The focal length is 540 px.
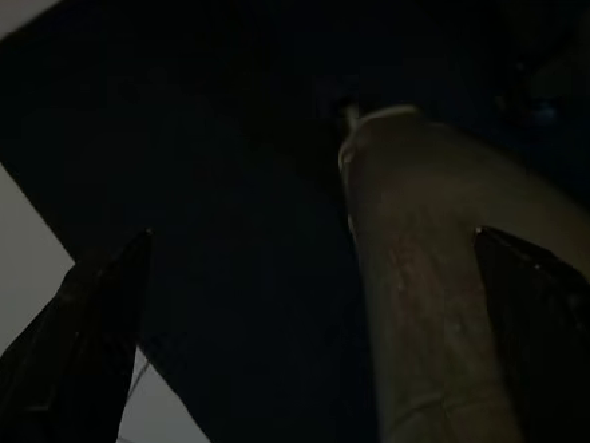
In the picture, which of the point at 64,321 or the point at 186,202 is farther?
the point at 186,202

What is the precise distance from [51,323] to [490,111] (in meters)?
0.598

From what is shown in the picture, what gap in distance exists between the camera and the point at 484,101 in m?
0.596

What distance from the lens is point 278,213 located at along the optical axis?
62.4 cm

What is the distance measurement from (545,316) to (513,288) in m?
0.012

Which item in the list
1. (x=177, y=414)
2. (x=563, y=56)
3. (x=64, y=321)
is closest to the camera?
(x=64, y=321)

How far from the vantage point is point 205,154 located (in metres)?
0.602

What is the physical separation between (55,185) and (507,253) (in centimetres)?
59.0

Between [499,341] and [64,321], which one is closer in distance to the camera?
[64,321]

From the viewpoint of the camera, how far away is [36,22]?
0.543 meters

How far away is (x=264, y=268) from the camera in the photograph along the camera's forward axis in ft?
2.114

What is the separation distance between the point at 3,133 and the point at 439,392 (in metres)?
0.601

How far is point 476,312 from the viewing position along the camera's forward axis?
0.113 metres

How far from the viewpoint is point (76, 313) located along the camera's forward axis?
0.076 m

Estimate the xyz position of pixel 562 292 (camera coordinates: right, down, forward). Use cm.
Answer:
(4.0, 1.1, 8.3)

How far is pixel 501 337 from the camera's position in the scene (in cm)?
10.3

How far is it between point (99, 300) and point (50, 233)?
23.27 inches

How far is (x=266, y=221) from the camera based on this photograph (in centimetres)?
62.7

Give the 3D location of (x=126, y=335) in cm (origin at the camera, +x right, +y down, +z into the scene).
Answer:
(-2.9, 1.9, 9.1)

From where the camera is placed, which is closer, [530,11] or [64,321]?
[64,321]

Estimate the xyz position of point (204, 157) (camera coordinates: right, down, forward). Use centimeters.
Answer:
(-10.4, -7.4, 60.3)

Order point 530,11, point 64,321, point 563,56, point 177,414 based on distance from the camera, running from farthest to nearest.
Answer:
1. point 177,414
2. point 530,11
3. point 563,56
4. point 64,321

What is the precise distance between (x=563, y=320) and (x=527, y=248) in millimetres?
20
